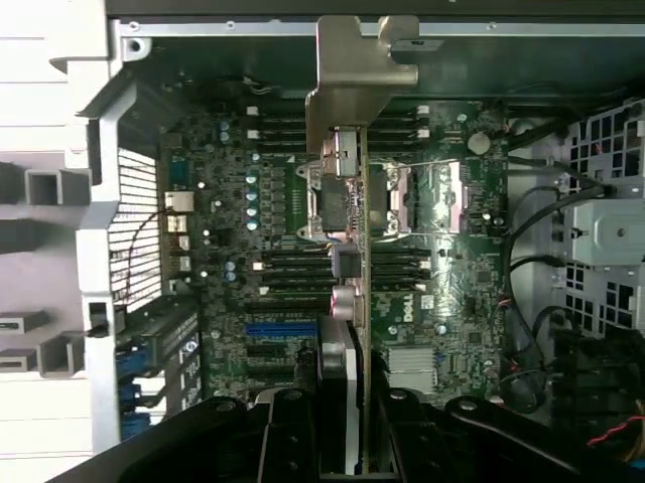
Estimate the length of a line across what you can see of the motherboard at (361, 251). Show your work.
True span ≈ 30.1 cm
Edge pixels: (164, 247), (500, 254)
Span in pixels = √((500 − 164)² + (254 − 247)²) = 336 px
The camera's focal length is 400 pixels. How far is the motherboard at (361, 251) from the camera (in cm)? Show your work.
Distance = focal length × true span / span in pixels = 400 × 30.1 / 336 = 35.8 cm
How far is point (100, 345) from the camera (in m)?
0.21
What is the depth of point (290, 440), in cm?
8.3
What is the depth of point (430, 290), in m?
0.37
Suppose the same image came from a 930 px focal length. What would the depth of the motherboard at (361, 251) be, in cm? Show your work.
Distance = focal length × true span / span in pixels = 930 × 30.1 / 336 = 83.3 cm
